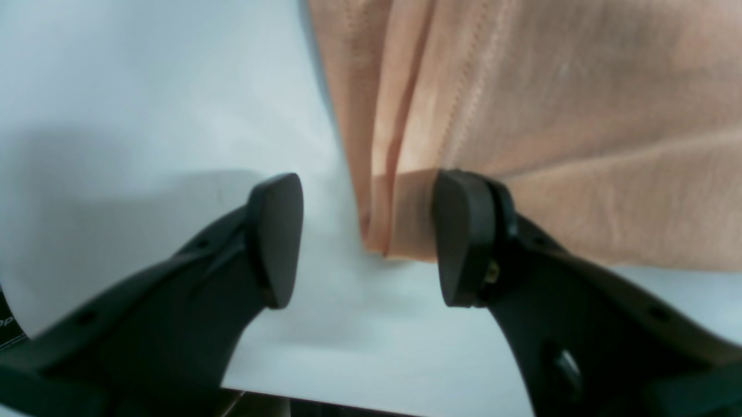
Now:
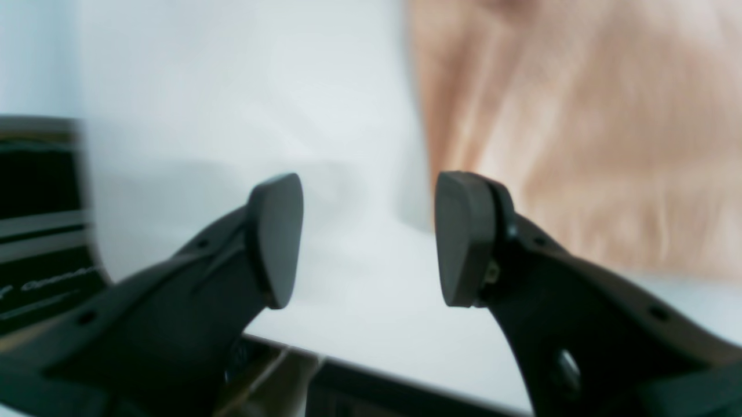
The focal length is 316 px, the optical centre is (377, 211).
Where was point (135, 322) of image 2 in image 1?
on the gripper
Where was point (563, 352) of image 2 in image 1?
on the gripper
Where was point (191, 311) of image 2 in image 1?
on the gripper
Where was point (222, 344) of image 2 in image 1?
on the gripper
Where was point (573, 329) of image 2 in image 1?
on the gripper
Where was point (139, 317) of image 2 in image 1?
on the gripper
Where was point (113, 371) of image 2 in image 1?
on the gripper
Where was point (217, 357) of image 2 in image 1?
on the gripper
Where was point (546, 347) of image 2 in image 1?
on the gripper
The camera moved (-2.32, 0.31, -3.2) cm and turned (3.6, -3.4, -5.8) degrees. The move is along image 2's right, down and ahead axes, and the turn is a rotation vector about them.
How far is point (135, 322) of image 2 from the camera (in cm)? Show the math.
Same point in image 1: it moves with the camera, so can't triangulate
Depth ~ 5.6 cm
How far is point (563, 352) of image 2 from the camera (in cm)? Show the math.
Same point in image 1: it moves with the camera, so can't triangulate
Depth ~ 6.7 cm
